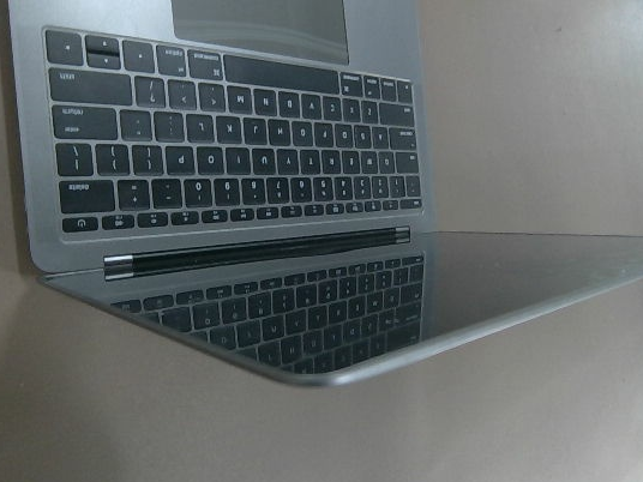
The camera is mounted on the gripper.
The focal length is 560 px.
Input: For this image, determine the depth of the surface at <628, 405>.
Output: 28 inches.
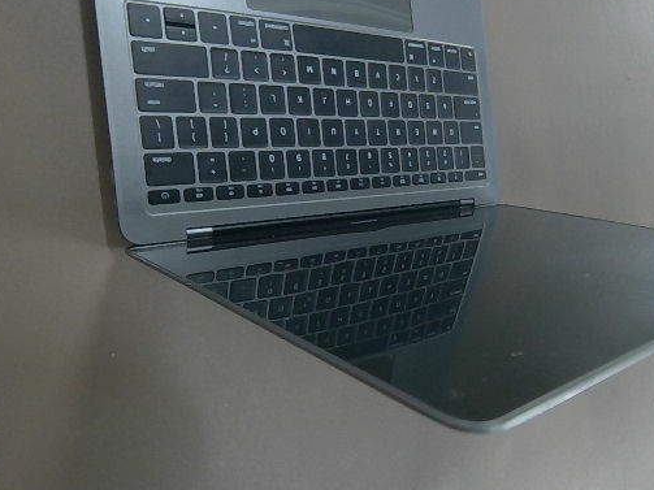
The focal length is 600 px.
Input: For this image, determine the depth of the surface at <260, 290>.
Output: 9 inches.
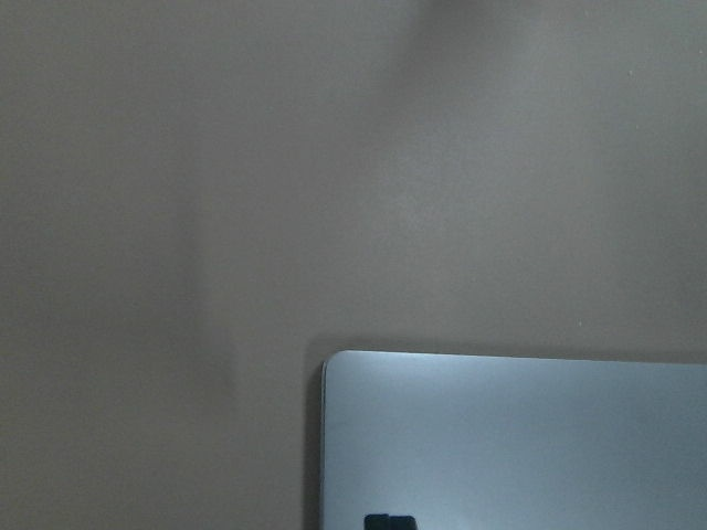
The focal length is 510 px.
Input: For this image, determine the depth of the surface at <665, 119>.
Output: 14 inches.
